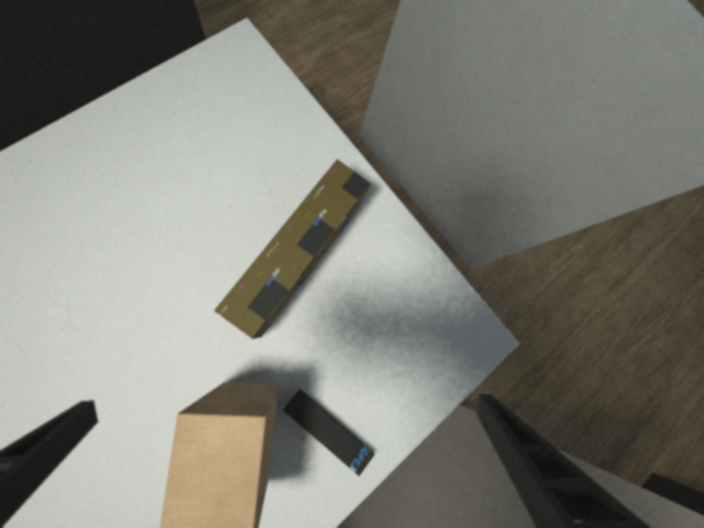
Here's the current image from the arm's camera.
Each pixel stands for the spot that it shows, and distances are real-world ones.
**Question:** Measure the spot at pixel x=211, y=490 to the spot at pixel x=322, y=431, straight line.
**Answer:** About 16.6 cm

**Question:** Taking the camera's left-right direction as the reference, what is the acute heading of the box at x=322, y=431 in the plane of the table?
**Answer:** About 40°

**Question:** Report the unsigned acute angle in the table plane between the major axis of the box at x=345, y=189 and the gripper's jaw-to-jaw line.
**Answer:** About 54°

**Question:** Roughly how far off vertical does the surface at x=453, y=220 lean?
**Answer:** About 0°

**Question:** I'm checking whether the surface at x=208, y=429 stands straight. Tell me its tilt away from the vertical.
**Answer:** About 90°

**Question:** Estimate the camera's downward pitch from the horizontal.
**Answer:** About 77°

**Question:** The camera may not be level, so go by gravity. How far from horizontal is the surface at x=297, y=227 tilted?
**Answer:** About 0°

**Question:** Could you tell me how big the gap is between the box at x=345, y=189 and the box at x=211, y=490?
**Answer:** About 5.1 cm

